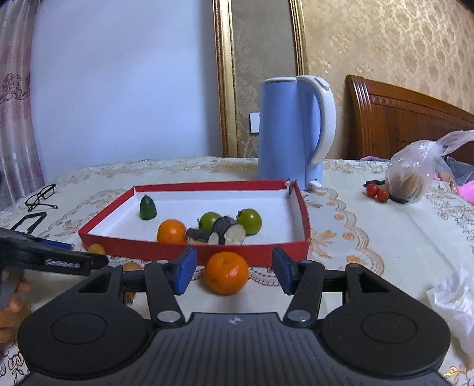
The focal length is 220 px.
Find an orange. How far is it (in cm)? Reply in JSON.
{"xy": [226, 271], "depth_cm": 19.8}
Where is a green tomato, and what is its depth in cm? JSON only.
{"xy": [249, 219], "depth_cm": 28.5}
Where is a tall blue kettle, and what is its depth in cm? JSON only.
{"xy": [296, 130], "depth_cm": 40.0}
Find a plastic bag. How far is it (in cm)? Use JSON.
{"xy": [410, 172], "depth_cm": 30.8}
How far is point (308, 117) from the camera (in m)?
0.389
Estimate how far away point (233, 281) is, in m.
0.196
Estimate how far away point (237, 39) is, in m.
0.802
